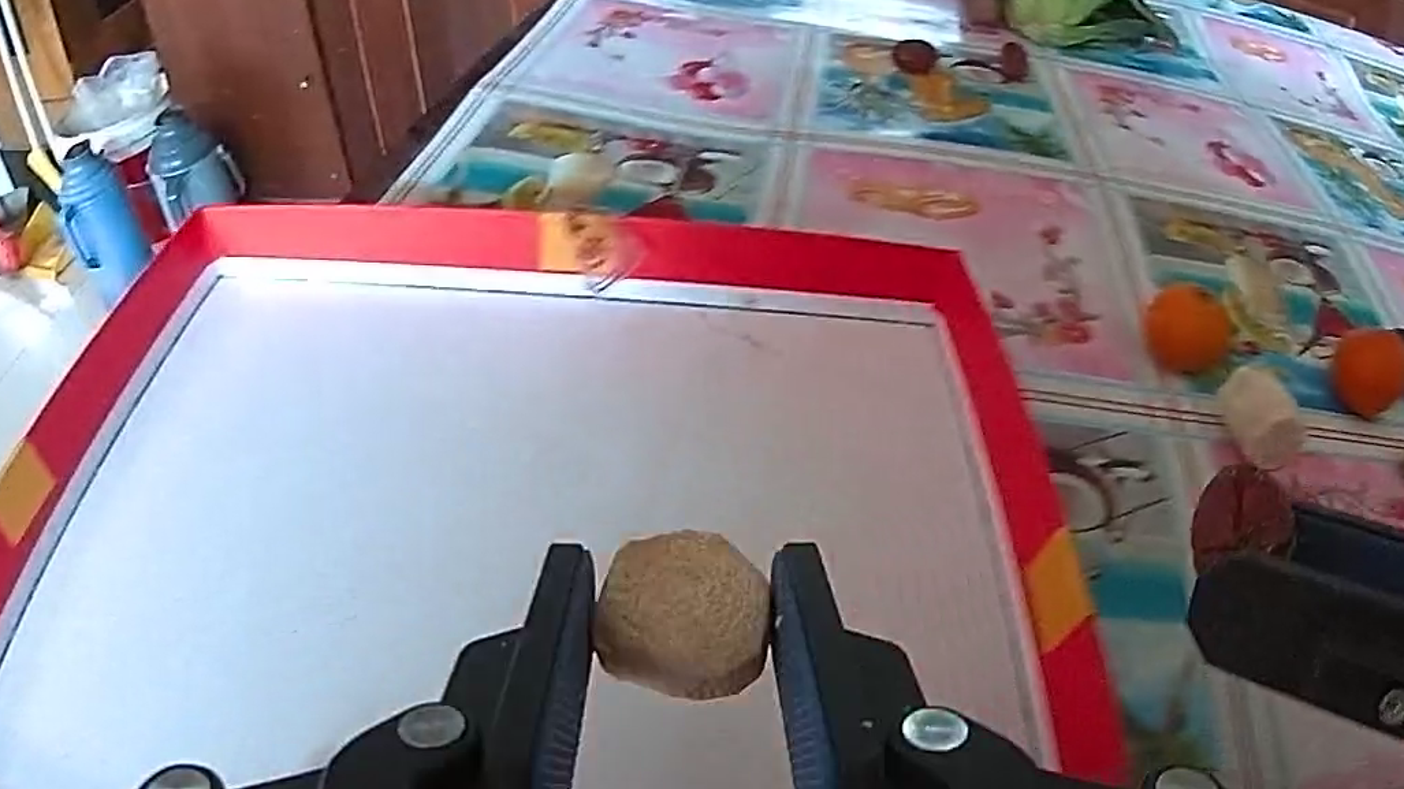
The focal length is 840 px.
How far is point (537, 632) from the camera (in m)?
0.094
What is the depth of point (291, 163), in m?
1.487
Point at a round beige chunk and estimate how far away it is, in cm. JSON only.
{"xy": [681, 616], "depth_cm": 10.8}
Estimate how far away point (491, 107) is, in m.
0.366
